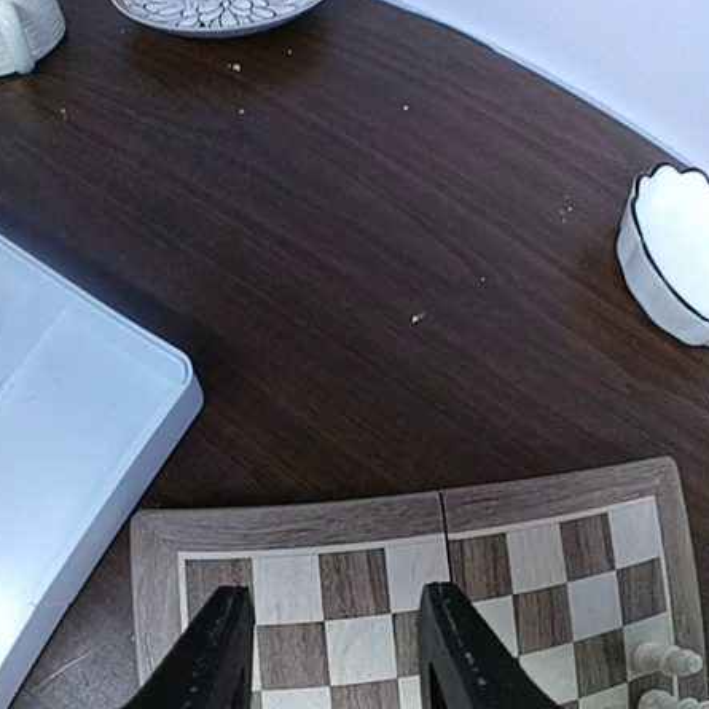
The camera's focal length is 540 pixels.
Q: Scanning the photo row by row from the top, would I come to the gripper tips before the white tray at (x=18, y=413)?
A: no
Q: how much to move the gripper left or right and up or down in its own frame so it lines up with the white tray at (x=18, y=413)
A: left: 171 mm / down: 62 mm
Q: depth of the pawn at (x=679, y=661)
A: approx. 173 mm
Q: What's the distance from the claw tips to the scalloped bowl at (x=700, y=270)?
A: approx. 379 mm
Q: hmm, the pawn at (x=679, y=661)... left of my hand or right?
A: right
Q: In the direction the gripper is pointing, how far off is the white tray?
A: approx. 155 mm
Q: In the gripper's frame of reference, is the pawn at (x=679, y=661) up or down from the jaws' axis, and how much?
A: down: 122 mm
